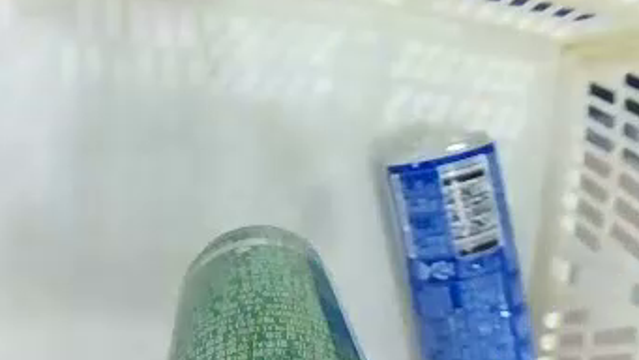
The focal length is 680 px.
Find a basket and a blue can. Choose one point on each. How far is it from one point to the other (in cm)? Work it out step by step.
Basket: pixel (21, 15), depth ≈ 27.9 cm
Blue can: pixel (450, 214), depth ≈ 27.6 cm
Difference in the image plane ≈ 20.7 cm
Depth difference = 27.9 - 27.6 = 0.3 cm
Total distance = √(difference in the image plane² + depth difference²) = √(20.7² + 0.3²) = 20.7 cm
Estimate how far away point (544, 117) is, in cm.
32.8
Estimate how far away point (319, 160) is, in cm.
31.0
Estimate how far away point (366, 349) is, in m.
0.324
